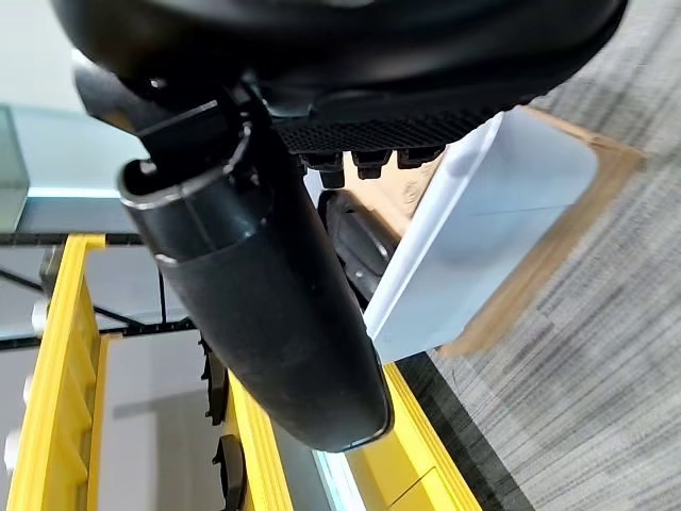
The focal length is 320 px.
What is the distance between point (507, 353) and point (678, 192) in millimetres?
483

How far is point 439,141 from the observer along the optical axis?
76 millimetres

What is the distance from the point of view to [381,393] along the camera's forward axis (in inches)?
3.62

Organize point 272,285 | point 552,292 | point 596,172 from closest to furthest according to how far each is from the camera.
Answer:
point 272,285
point 596,172
point 552,292

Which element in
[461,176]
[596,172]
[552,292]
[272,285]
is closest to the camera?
[272,285]

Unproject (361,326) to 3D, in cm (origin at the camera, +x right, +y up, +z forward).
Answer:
(0.6, -1.6, 8.3)

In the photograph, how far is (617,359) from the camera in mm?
605

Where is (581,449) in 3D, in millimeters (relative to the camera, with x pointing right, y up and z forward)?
(515, -393, 681)

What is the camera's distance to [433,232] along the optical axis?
0.36 m

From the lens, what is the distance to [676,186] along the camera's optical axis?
0.51 metres

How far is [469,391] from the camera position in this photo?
94.9cm

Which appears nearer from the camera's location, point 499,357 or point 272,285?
point 272,285

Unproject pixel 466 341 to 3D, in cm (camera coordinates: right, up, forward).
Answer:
(26.3, -15.7, 66.8)

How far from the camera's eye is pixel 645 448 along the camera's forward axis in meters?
0.58

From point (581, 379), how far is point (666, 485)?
0.21m

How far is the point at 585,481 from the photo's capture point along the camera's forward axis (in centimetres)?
68.0

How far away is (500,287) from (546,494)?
58.1 centimetres

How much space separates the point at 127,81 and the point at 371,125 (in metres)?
0.04

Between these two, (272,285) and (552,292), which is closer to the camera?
(272,285)

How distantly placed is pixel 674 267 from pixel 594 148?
236mm

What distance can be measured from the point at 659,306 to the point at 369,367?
70.1cm

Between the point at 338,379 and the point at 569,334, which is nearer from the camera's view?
the point at 338,379

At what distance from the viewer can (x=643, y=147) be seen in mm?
538
